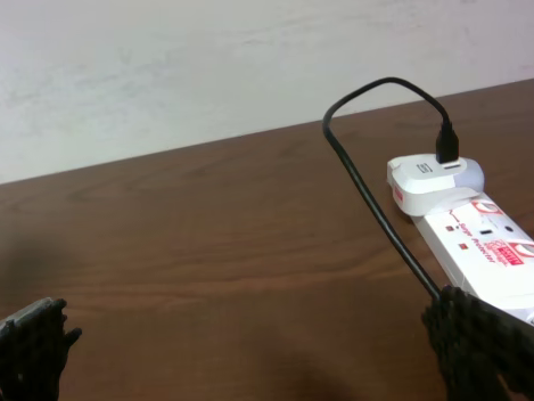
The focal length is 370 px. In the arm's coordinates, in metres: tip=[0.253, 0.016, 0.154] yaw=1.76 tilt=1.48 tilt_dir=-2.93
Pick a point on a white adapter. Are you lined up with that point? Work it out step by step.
White adapter: at (498, 266)
Spot straight below the gripper: below the image
Gap right in the image: about 0.156 m
Gap up in the image: about 0.136 m
Image right, in the arm's axes = (cos(yaw), sin(yaw)) = (cos(1.76), sin(1.76)) = (-0.188, 0.982)
Image up, in the arm's axes = (-sin(yaw), cos(yaw)) = (-0.982, -0.188)
Move = gap right * image right + gap up * image up = 0.156 * (-0.188, 0.982) + 0.136 * (-0.982, -0.188) = (-0.163, 0.128) m
Goal = tip + move = (0.253, 0.016) + (-0.163, 0.128) = (0.090, 0.144) m
Distance to move = sqrt((-0.163)^2 + 0.128^2) = 0.207 m
Lined up (within 0.02 m)? 0.207 >= 0.02, so no
